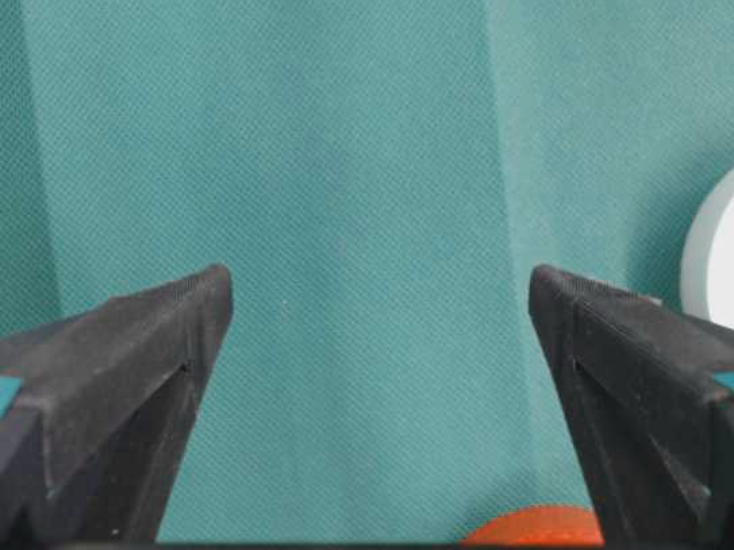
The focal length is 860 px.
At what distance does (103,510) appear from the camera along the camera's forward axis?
127mm

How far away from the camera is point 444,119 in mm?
220

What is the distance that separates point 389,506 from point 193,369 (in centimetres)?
9.3

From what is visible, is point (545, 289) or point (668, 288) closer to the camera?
point (545, 289)

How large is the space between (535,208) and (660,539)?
114 mm

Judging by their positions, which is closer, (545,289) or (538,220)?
(545,289)

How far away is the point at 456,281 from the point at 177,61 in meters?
0.09

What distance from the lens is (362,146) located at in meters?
0.22

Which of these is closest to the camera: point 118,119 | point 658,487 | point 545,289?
point 658,487

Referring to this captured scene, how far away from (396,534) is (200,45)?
5.32 inches

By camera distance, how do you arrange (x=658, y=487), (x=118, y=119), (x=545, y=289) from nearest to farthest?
(x=658, y=487)
(x=545, y=289)
(x=118, y=119)

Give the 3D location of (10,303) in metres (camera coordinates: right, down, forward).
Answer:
(-0.091, 0.007, 0.218)

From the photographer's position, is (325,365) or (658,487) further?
(325,365)

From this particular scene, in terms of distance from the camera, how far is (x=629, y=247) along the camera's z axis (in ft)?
0.73

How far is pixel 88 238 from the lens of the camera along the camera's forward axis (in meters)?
0.22

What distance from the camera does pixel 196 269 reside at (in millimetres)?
220

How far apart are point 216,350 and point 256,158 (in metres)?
0.07

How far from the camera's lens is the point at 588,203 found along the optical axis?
0.727 ft

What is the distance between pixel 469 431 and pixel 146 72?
0.12 metres

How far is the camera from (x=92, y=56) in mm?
217

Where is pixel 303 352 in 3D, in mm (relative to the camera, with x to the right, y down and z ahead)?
(-16, 20, 221)

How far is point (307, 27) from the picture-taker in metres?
0.22

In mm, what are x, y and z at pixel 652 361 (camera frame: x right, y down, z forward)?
(35, 11, 107)
